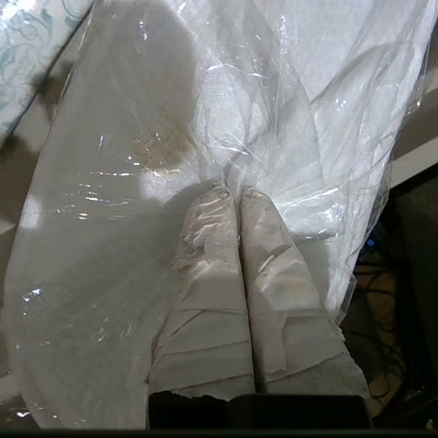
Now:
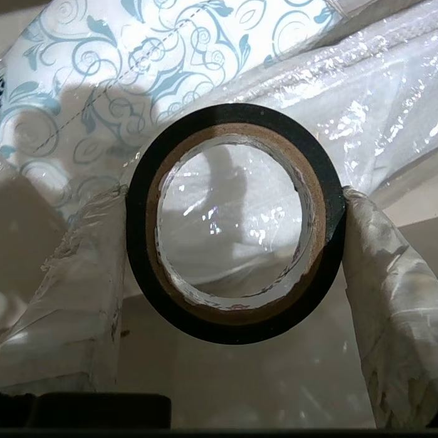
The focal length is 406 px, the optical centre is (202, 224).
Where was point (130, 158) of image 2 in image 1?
[2, 111]
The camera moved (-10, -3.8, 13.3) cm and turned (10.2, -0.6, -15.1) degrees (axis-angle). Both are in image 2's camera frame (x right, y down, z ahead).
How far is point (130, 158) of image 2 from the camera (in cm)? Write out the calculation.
Same point in image 1: (2, 111)
Lens distortion: small
Without the rotation = (2, 111) rotated by (-10.2, 0.6, 15.1) degrees = (41, 141)
Parallax in x = 41 - 130 = -89 px
Pixels from centre = 41 - 202 = -161 px
Depth = (focal length · move right - pixels from centre · move ahead) / parallax = (406 · (-10) - (-161) · 13.3) / (-89) = (-4060 - (-2141.3)) / (-89) = -1918.7 / (-89) = 21.6 cm
